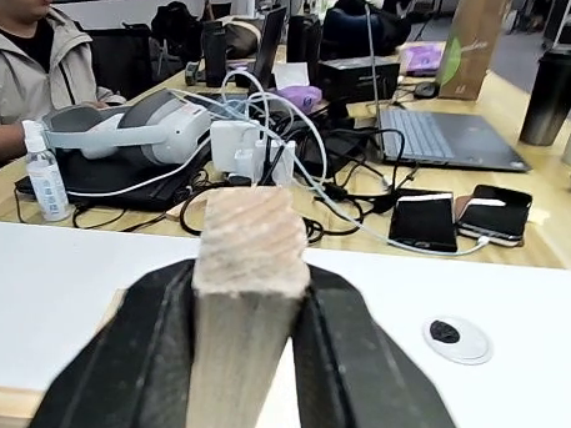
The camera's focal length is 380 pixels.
Between point [295, 69] and point [562, 150], the one that comes first in depth is point [562, 150].
The distance from the camera to point [284, 86] is 104cm.
Depth-wise, of point [412, 142] and point [487, 222], the nearer is point [487, 222].
In this image, the depth of point [4, 46] is roughly 94cm.
The distance separating point [432, 258] and point [562, 150] is roughly 53cm.
The image puts point [432, 258] at a depth of 49cm.
